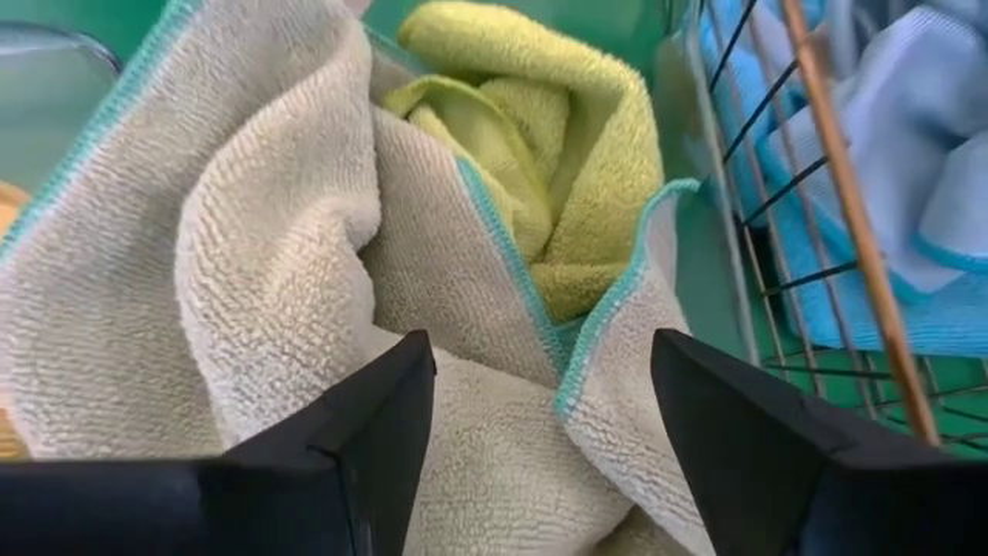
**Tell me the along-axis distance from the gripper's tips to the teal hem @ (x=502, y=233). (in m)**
roughly 0.062 meters

